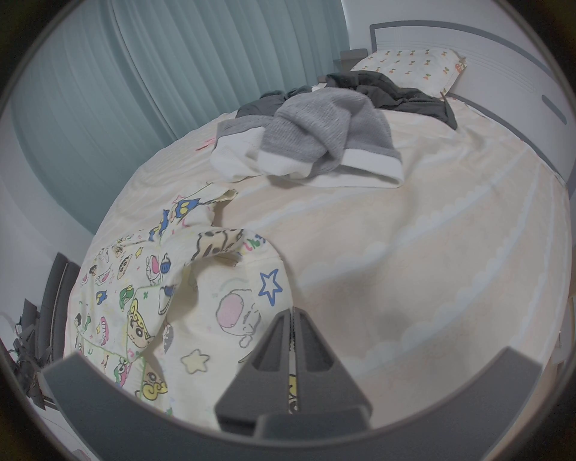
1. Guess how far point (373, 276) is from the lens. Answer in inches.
about 4.4 in
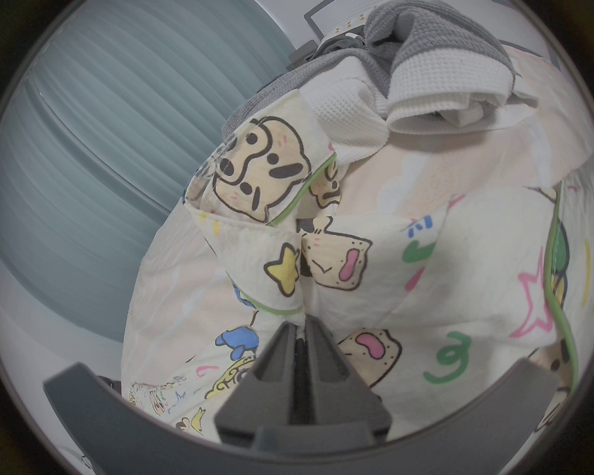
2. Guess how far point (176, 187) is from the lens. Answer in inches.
about 36.6 in
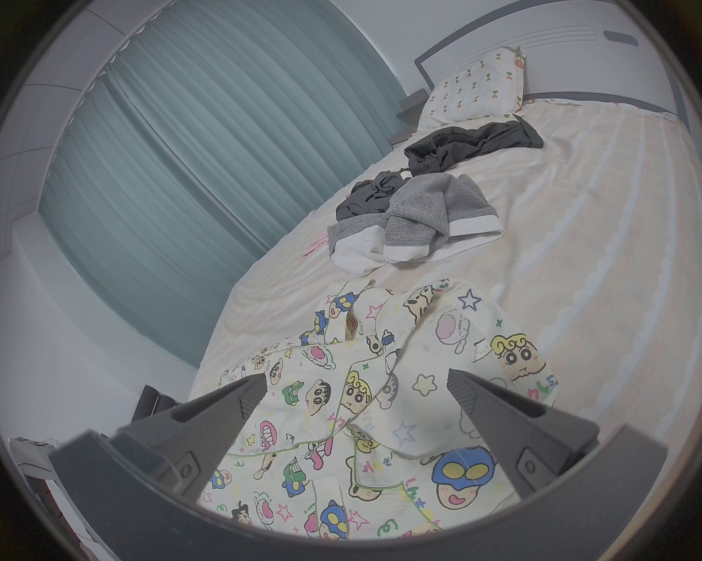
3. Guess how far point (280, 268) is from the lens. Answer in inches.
about 29.9 in
